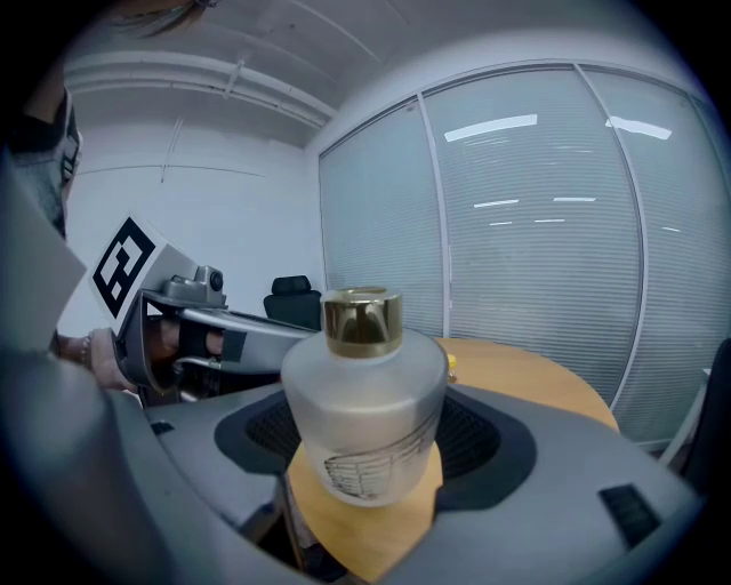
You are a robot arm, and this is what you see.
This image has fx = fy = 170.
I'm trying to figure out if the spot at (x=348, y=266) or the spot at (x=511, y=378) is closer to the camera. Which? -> The spot at (x=511, y=378) is nearer the lens.
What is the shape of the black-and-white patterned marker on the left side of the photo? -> Square, tilted at an angle
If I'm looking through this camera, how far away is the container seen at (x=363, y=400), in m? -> Looks like 0.05 m.
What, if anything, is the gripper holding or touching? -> The gripper is holding a frosted, pale bottle with a shiny gold cap.
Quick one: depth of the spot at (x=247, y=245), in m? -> Around 1.28 m.
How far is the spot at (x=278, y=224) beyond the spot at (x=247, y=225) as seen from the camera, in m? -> My estimate is 0.20 m.
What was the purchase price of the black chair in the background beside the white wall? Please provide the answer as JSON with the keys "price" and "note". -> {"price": null, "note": "The price of the chair cannot be determined from the photo."}
